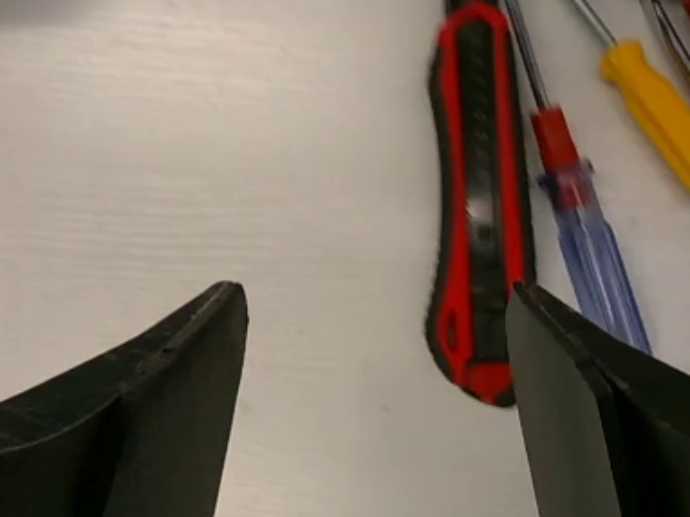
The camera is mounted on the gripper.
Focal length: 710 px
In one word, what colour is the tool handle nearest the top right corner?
Yellow
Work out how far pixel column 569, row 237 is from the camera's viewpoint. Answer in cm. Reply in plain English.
It's about 25.7 cm away.
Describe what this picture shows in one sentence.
A gripper's two dark fingers are over a pale surface, with a red and black utility knife and some screwdrivers lying on the right.
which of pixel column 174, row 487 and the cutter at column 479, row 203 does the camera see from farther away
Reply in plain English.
The farther one is the cutter at column 479, row 203.
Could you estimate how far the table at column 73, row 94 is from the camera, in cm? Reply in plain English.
It's roughly 28.1 cm from the lens.
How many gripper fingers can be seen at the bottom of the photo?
There are two gripper fingers.
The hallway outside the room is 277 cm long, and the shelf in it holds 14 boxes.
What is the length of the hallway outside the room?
The hallway is 277 cm long.
